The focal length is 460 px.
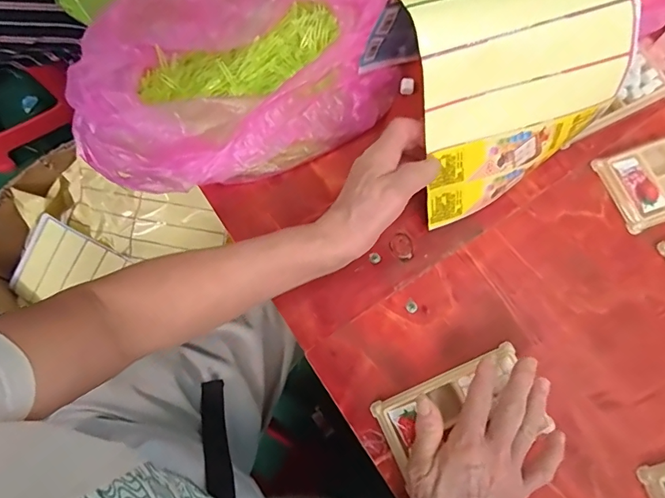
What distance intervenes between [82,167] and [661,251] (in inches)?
37.55

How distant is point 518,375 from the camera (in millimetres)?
376

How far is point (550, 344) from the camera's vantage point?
42.4 cm

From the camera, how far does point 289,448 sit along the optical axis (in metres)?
1.025

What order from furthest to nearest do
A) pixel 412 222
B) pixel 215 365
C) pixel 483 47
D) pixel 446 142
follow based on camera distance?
1. pixel 215 365
2. pixel 412 222
3. pixel 446 142
4. pixel 483 47

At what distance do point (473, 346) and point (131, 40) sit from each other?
1.383ft

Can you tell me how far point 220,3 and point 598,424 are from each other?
52.3 cm

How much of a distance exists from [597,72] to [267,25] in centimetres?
31.6

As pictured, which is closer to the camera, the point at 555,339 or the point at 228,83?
the point at 555,339

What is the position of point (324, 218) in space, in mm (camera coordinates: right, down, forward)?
(-8, -25, 373)

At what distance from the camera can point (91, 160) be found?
0.459 metres

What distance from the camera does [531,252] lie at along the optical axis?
0.447 meters

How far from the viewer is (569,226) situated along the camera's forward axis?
0.454 meters

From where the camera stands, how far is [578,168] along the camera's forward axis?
1.551 ft

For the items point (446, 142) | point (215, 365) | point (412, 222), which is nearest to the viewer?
point (446, 142)

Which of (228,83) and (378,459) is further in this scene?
(228,83)

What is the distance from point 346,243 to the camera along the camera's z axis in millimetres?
361

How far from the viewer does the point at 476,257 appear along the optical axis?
0.445m

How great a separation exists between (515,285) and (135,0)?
426mm

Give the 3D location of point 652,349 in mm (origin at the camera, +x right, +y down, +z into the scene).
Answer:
(290, 92, 425)

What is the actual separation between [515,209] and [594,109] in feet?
0.354

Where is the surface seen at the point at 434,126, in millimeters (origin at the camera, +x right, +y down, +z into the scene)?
(82, -99, 374)

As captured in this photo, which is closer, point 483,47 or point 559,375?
point 483,47
